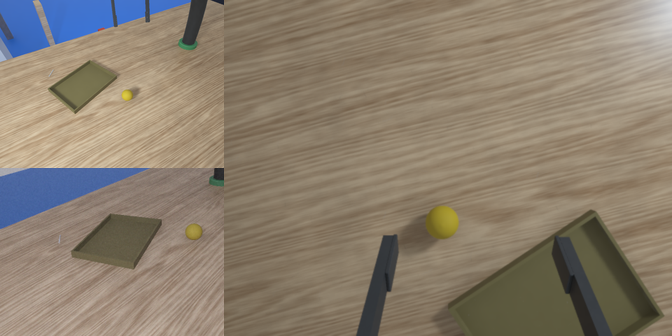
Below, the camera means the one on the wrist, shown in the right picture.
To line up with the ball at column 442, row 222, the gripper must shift left.
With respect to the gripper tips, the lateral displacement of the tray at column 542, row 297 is 0.113 m right.
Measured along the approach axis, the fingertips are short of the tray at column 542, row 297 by 0.220 m.
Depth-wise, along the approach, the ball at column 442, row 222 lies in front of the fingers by 0.231 m.
